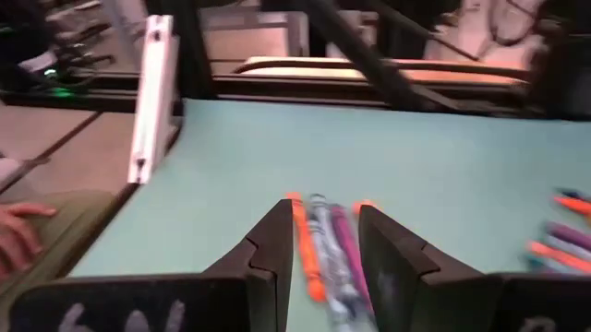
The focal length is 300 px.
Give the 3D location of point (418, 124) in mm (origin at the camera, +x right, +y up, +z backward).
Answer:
(111, 39, -279)

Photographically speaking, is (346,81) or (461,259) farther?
(346,81)

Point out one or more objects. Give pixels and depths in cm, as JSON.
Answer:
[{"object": "purple stick", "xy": [347, 242], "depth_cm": 19.3}]

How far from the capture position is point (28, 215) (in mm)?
238

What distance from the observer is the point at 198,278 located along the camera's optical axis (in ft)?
0.120

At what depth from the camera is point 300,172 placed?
0.246 meters

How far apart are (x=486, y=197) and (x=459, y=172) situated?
1.10 inches

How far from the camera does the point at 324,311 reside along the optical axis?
165mm

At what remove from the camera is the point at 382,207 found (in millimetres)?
214

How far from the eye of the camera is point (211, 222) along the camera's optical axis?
8.49 inches

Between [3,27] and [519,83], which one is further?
[3,27]

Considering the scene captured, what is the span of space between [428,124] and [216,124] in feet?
0.681

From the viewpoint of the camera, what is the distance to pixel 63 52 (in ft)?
1.278

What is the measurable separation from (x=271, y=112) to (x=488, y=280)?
0.285m

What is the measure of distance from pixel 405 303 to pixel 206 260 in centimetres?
15.3

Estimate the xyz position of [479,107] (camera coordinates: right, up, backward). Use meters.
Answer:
(0.170, 0.056, -0.281)

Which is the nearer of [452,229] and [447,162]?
[452,229]

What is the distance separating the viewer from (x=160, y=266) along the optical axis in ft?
0.632
